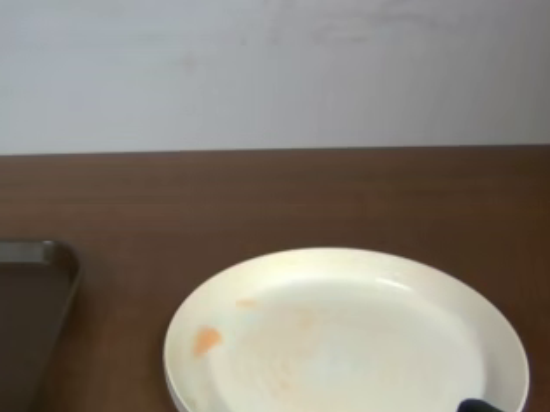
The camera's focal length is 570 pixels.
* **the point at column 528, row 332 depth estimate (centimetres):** 38
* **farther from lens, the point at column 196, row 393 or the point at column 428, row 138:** point at column 428, row 138
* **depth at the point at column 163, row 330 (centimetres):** 36
